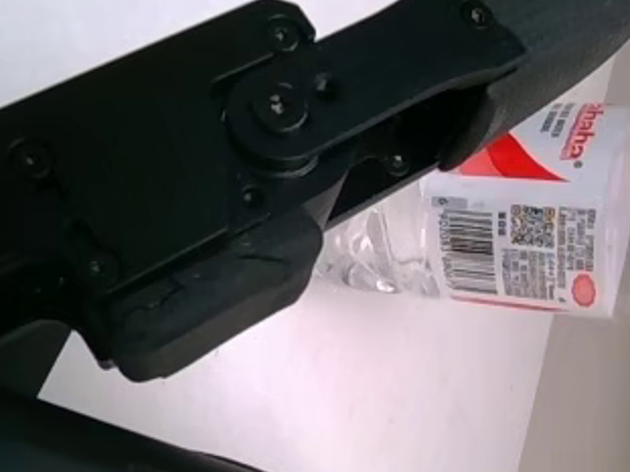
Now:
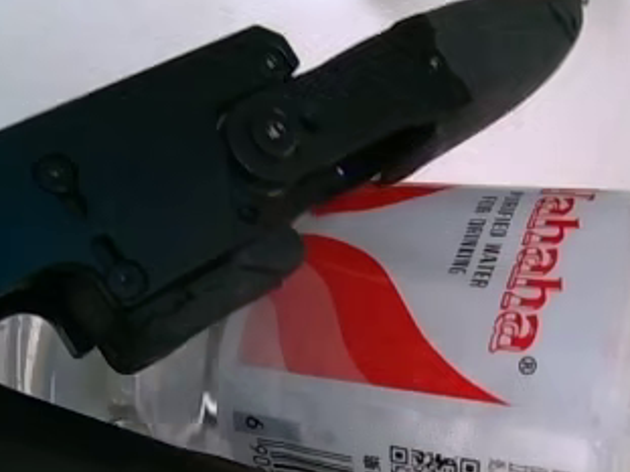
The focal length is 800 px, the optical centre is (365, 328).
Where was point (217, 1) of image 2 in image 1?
out of view
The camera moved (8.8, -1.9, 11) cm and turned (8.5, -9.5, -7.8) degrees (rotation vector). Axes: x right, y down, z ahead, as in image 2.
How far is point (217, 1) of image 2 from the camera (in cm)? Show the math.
In image 1: out of view, so can't triangulate
Depth ≈ 17.9 cm
